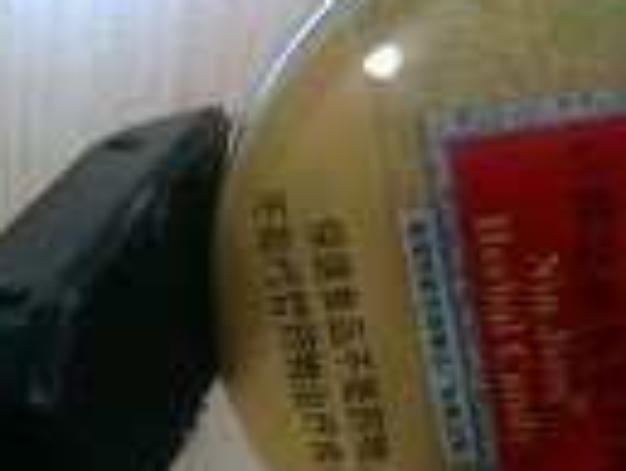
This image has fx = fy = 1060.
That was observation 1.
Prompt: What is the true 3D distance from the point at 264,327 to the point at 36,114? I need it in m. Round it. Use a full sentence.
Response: Measured point to point, the point at 264,327 and the point at 36,114 are 0.14 m apart.

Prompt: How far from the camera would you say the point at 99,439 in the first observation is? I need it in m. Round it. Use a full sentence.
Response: The point at 99,439 in the first observation has a depth from the camera of 0.08 m.

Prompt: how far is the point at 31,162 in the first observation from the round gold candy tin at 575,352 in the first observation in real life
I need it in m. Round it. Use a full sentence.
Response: The real-world distance between the round gold candy tin at 575,352 in the first observation and the point at 31,162 in the first observation is approximately 0.16 m.

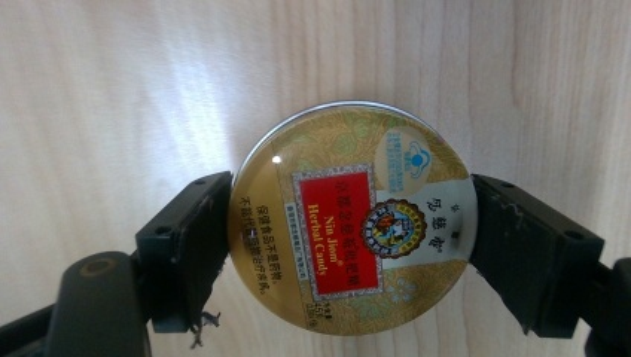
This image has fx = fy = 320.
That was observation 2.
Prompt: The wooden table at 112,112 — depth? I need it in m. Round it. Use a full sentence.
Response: From the viewpoint of this photo, the wooden table at 112,112 is 0.11 m away.

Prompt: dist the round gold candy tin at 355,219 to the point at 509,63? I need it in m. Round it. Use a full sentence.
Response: The actual distance between the round gold candy tin at 355,219 and the point at 509,63 is close to 0.08 m.

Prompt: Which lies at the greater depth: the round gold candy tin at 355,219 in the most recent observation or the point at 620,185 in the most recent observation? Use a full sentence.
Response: Comparing the round gold candy tin at 355,219 in the most recent observation with the point at 620,185 in the most recent observation, the object at greater depth is the point at 620,185 in the most recent observation.

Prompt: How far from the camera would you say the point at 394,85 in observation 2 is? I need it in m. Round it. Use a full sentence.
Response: The point at 394,85 in observation 2 lies at roughly 0.11 m from the camera.

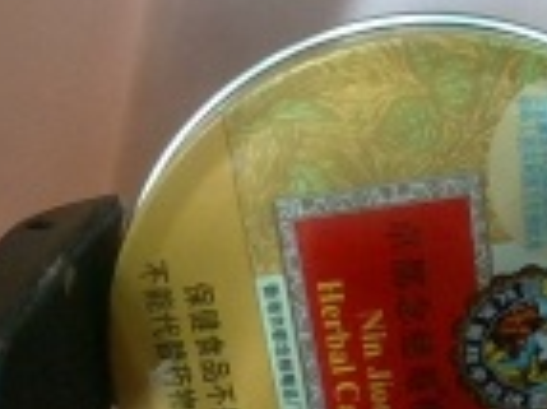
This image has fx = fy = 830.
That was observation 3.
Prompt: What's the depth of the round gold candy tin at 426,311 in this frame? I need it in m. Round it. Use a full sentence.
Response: The depth of the round gold candy tin at 426,311 is 0.08 m.

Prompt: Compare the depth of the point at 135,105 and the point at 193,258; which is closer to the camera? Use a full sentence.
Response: In this photo, of the point at 135,105 and the point at 193,258, the one closer to the camera is the point at 193,258.

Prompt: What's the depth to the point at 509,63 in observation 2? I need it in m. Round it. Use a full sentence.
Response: Seen from the camera, the point at 509,63 in observation 2 lies at a depth of 0.11 m.

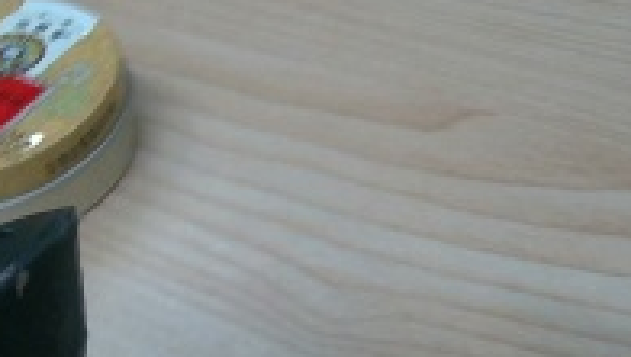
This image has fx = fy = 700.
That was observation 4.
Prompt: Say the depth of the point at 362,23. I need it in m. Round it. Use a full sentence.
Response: The estimated depth of the point at 362,23 from the camera is 0.22 m.

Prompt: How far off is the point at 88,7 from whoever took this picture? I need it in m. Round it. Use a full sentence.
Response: The distance from the camera to the point at 88,7 comes out to 0.23 m.

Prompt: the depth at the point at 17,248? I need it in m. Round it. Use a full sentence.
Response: The distance from the camera to the point at 17,248 is 0.08 m.

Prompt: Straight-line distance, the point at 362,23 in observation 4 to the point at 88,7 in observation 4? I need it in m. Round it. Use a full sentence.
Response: The Euclidean distance from the point at 362,23 in observation 4 to the point at 88,7 in observation 4 measures 0.09 m.

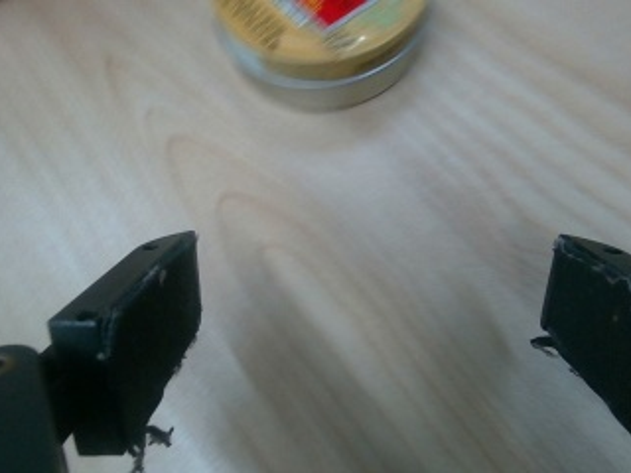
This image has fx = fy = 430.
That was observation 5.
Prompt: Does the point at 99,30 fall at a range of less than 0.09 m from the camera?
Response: no

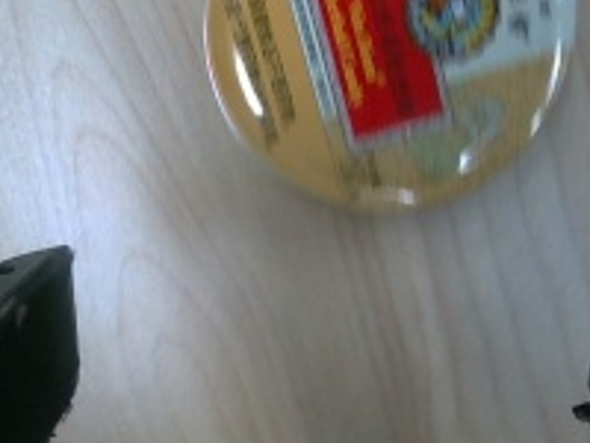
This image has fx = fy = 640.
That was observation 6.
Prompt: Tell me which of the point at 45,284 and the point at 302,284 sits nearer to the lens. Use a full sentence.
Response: Out of the point at 45,284 and the point at 302,284, closest to the camera is the point at 45,284.

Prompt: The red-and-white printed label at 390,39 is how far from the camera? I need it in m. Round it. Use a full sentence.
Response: The depth at the red-and-white printed label at 390,39 is 0.12 m.

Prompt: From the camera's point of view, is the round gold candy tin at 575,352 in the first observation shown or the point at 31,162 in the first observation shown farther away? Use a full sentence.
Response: Ranking the point at 31,162 in the first observation shown and the round gold candy tin at 575,352 in the first observation shown by depth, the farther comes out as the point at 31,162 in the first observation shown.

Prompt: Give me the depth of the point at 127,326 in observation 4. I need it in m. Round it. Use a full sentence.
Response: The camera sees the point at 127,326 in observation 4 at a depth of 0.14 m.

